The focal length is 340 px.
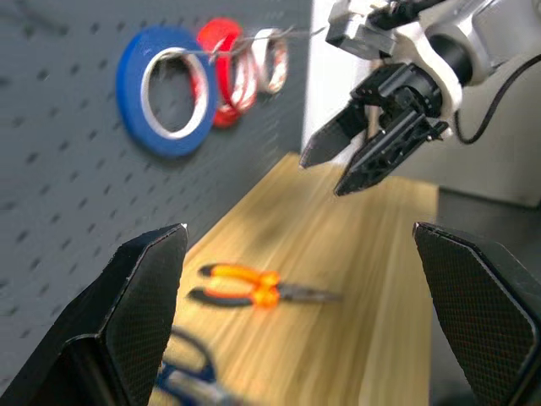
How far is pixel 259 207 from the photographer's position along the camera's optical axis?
0.48 meters

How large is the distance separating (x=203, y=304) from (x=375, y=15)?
0.29m

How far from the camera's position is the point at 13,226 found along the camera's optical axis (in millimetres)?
213

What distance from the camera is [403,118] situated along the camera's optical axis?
0.23 m

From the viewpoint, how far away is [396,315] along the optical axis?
1.104 ft

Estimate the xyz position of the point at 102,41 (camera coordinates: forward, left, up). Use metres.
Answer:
(0.236, 0.121, 0.120)

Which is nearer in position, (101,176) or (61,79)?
(61,79)

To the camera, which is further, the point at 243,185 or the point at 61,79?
the point at 243,185

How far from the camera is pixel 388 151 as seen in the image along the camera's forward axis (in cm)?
22.7

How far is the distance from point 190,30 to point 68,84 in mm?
140

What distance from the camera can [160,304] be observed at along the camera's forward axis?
0.265 ft

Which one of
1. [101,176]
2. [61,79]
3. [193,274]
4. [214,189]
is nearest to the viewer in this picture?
[61,79]

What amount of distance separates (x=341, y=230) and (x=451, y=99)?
0.807 feet

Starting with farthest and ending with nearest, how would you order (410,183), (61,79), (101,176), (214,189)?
(410,183) → (214,189) → (101,176) → (61,79)

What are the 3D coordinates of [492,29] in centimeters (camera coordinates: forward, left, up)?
(22.7, -15.4, 12.4)

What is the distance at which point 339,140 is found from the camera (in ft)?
0.95

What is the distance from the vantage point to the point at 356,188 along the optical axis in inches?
9.48

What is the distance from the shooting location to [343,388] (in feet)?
0.89

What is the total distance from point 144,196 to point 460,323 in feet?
0.98

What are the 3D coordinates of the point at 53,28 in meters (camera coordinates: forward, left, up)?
(0.203, 0.135, 0.112)

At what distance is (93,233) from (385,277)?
30.4 centimetres

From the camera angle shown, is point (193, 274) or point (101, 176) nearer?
point (101, 176)

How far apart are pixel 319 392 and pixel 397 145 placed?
8.00 inches
